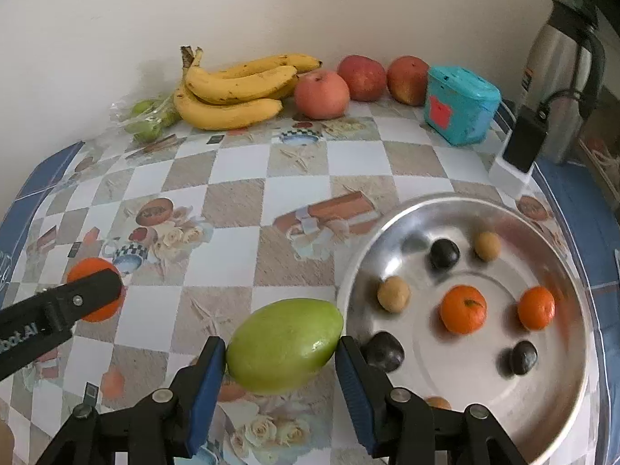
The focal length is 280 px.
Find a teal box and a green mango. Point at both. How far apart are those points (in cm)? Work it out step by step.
Teal box: pixel (461, 105), depth ≈ 22.1 cm
Green mango: pixel (280, 348), depth ≈ 10.6 cm
Gap across the image ≈ 30.2 cm
Depth gap = 22.1 - 10.6 = 11.5 cm
Total distance = √(gap across the image² + depth gap²) = √(30.2² + 11.5²) = 32.3 cm
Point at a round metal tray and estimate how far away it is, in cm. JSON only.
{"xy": [410, 231], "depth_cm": 20.9}
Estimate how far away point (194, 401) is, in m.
0.076
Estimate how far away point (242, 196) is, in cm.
27.9
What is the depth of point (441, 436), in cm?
6.3
